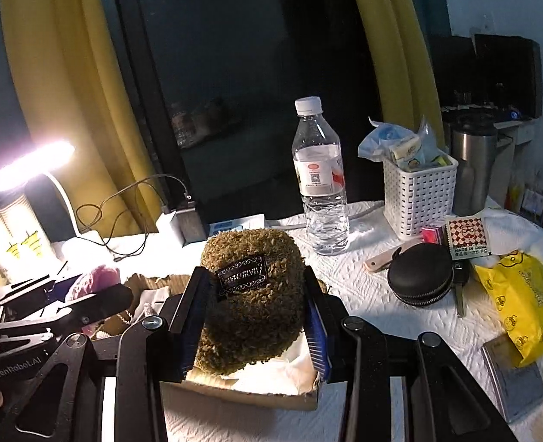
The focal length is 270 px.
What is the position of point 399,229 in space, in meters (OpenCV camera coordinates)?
(0.200, 0.016, 0.380)

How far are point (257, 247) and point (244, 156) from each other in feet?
2.59

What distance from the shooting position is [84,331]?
4.99 inches

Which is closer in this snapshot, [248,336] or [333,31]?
[248,336]

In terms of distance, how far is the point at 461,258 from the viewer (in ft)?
0.92

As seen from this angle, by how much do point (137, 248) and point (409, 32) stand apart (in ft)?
3.33

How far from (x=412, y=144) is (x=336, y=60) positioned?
64.5 cm

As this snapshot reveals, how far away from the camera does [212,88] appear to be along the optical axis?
72.9 cm

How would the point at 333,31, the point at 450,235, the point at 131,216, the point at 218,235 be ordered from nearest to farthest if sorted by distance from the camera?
the point at 218,235, the point at 450,235, the point at 131,216, the point at 333,31

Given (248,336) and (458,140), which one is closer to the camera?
(248,336)

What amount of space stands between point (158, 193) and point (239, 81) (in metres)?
0.43

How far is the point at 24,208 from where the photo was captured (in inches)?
13.78

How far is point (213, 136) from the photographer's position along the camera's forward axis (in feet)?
2.64

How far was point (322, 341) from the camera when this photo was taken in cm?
8.0

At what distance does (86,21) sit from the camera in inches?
13.50

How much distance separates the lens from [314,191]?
0.34 m

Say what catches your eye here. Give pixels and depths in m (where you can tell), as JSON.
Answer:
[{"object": "table", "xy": [364, 287], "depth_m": 0.324}, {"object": "brown plush toy", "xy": [251, 309], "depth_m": 0.099}, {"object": "water bottle", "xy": [320, 178]}]

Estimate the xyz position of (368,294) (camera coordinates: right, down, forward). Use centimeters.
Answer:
(12.4, 9.4, 31.2)
